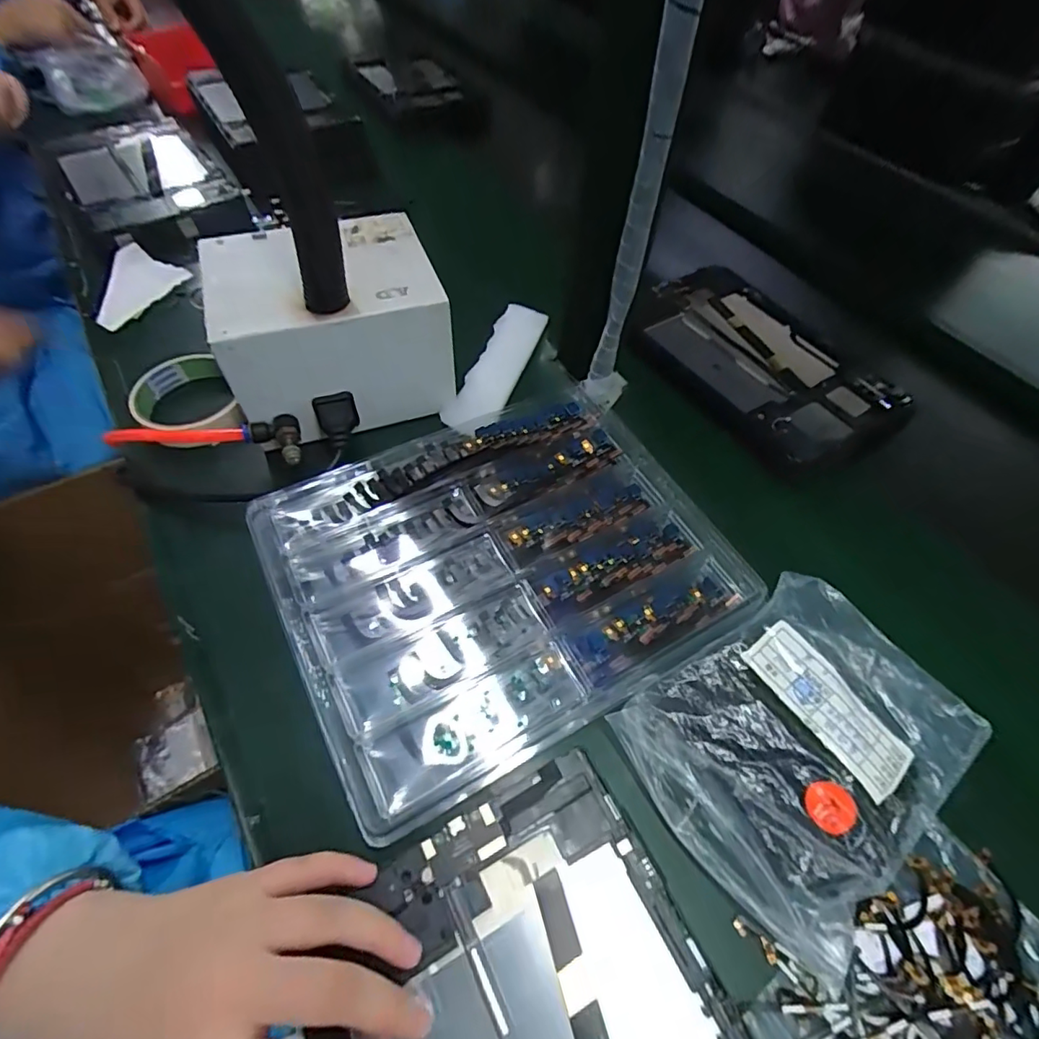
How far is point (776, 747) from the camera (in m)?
0.28
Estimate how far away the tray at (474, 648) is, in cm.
34.5
